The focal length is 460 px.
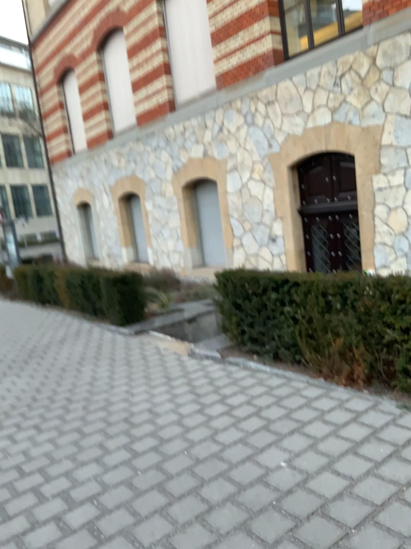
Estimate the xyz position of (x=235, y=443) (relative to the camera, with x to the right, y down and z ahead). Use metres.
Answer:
(0.19, 1.06, 2.77)

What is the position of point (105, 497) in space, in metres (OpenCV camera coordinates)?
(-0.54, 1.24, 2.49)

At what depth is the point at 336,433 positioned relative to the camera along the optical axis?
106 inches

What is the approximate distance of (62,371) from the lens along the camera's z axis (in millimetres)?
4539

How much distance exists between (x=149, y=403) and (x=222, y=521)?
164 centimetres

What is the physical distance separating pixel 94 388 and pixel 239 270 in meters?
1.73

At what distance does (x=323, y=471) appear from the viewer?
236 cm

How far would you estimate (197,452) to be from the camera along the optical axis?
9.06 ft

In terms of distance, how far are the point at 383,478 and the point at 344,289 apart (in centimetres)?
149

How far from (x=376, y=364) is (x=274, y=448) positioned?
112 cm

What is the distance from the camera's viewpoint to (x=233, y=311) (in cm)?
457

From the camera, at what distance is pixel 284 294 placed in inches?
155

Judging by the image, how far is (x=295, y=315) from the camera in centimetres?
390

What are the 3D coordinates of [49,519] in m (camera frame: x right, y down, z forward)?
(-0.80, 1.29, 2.36)

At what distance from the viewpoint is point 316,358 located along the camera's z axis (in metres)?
3.74

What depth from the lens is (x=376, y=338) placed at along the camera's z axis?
3.28m

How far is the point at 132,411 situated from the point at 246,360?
1.30m
